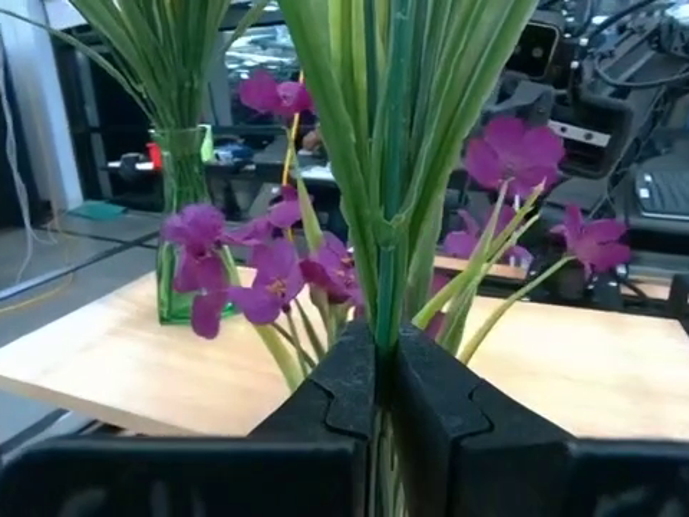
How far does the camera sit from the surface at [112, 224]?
It's about 4398 millimeters away.
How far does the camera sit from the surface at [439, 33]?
It's about 87 millimeters away.
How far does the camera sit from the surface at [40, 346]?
It's about 284 millimeters away.
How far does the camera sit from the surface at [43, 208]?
It's about 4394 millimeters away.
